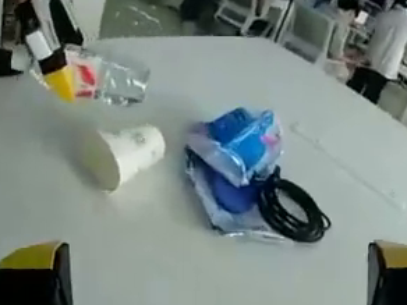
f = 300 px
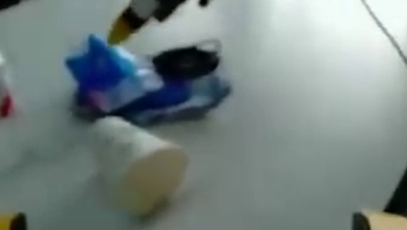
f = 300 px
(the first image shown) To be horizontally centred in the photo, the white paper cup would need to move right.
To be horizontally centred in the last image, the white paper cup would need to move right.
